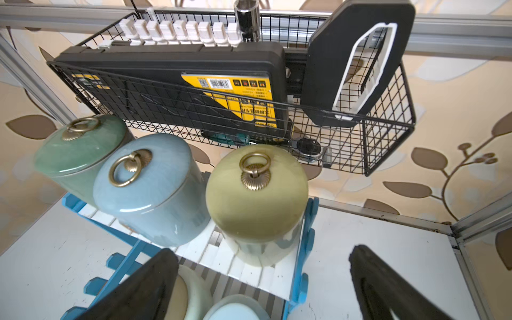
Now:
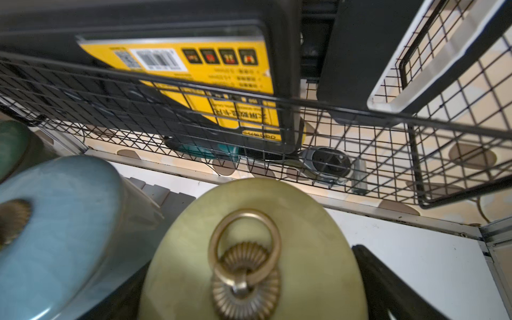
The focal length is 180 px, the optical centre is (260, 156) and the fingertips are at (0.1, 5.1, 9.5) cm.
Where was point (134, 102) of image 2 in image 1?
[195, 104]
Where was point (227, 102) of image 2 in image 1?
[248, 104]
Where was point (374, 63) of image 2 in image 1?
[331, 87]
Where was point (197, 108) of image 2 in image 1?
[231, 108]
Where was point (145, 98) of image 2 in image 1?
[202, 102]
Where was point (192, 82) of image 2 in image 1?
[233, 94]
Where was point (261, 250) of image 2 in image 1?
[262, 165]
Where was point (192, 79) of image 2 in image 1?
[233, 92]
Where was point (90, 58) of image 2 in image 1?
[182, 81]
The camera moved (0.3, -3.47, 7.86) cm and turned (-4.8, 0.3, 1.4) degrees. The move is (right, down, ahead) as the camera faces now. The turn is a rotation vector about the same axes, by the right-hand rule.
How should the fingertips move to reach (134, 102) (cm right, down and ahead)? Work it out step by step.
Same point in image 1: (195, 104)
Lens distortion: small
With the camera's turn undone = (195, 104) rotated by (4.8, -0.3, -1.4) degrees = (191, 89)
Parallax in x = 191 - 134 = 57 px
Pixels from centre = 191 - 260 = -69 px
Depth = (focal length · move right - pixels from centre · move ahead) / parallax = (180 · 0.3 - (-69) · 7.86) / 57 = (54 - (-542.34)) / 57 = 596.34 / 57 = 10.5 cm
Right of the camera ≈ -7.4 cm
Down from the camera ≈ -3.0 cm
From the fingertips = (right, down, depth) - fingertips = (-7.4, -3.0, 10.5) - (0.1, 5.1, 9.5) = (-7.5, -8.1, 1.0) cm
Is that point where the fingertips would close? no
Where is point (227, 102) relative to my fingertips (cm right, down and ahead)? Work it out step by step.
Same point in image 1: (248, 104)
Lens distortion: small, but non-square pixels can throw off triangulation
Depth ≈ 8.5 cm
Right of the camera = (x - centre x) · depth / focal length = (227 - 260) · 8.5 / 180 = -1.6 cm
Down from the camera = (y - centre y) · depth / focal length = (102 - 156) · 8.5 / 180 = -2.5 cm
From the fingertips = (right, down, depth) - fingertips = (-1.6, -2.5, 8.5) - (0.1, 5.1, 9.5) = (-1.7, -7.6, -1.0) cm
Is that point where the fingertips would close? no
